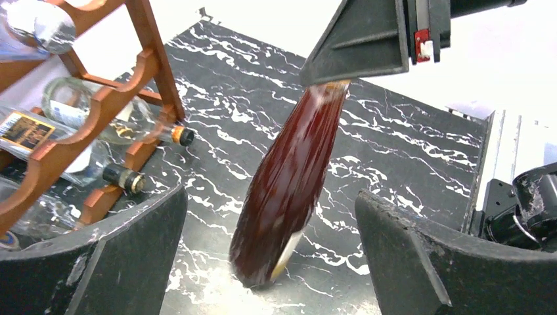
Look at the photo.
Please report the distance between the fingertips and the rack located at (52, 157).
Options: 136 millimeters | 288 millimeters
288 millimeters
Checking alignment with the wine bottle located at (25, 128): does the arm go left or right?
Options: left | right
left
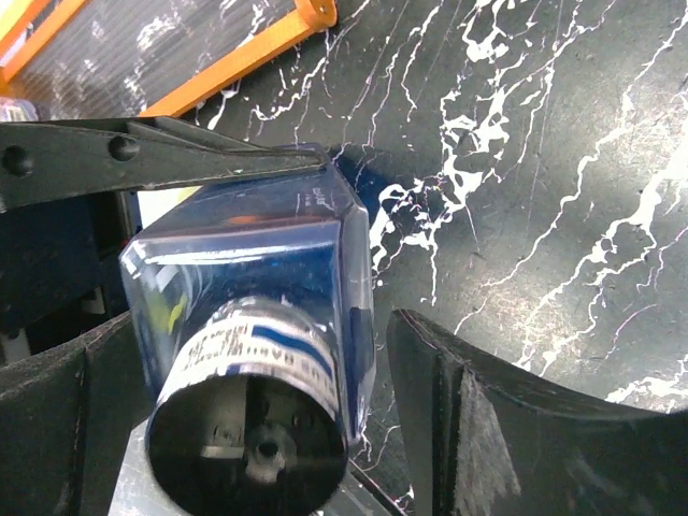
Please report the distance between the fingertips and the blue bottle located at (245, 269).
Options: 21 millimeters | 158 millimeters | 41 millimeters | 81 millimeters
41 millimeters
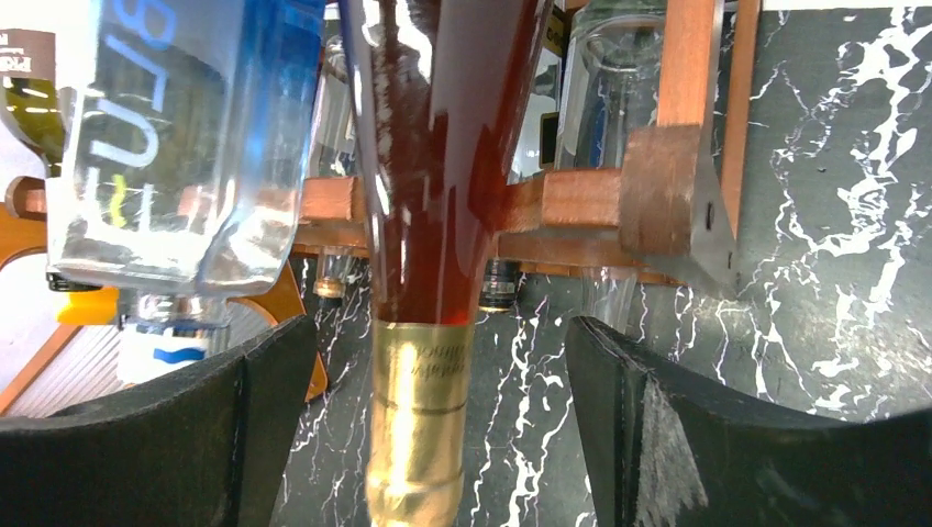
Please report the distance between the fingertips and the wine bottle located at (30, 112).
Options: 532 millimeters | 961 millimeters | 295 millimeters | 1733 millimeters
295 millimeters
